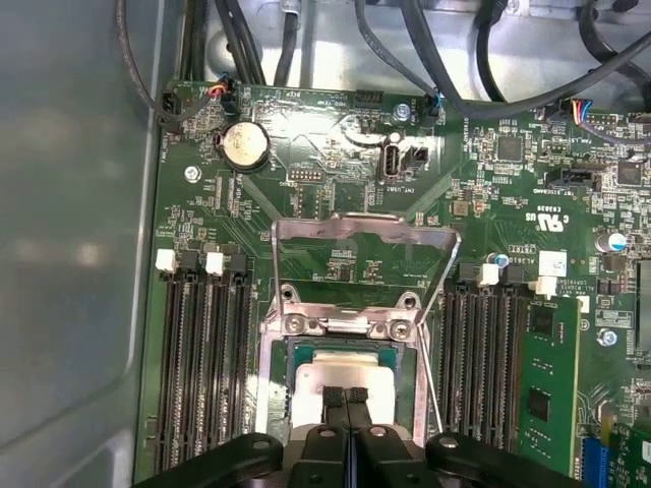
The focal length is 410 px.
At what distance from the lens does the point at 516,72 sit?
0.667 feet

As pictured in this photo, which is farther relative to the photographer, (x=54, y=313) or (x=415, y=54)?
(x=415, y=54)

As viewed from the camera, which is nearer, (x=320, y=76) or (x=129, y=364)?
(x=129, y=364)

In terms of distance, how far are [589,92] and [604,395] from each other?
148 mm

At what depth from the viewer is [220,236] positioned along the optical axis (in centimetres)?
18.3

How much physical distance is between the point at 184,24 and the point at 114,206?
11.0 cm

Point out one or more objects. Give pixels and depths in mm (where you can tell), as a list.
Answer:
- cpu cover (363,230)
- case wall (71,255): 127 mm

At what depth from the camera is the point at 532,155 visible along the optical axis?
18.9 cm

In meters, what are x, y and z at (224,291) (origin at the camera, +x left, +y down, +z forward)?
(0.044, 0.019, 0.179)

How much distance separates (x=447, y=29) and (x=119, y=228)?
0.183 meters

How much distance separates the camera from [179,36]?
0.200 meters

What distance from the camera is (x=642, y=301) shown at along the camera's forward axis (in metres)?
0.183

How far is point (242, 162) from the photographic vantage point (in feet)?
0.587

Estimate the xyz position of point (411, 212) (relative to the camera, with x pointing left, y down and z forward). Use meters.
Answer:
(-0.041, -0.016, 0.186)

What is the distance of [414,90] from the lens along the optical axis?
0.660 feet

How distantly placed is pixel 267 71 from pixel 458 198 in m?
0.114

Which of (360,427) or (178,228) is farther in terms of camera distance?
(178,228)

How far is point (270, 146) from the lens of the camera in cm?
18.5
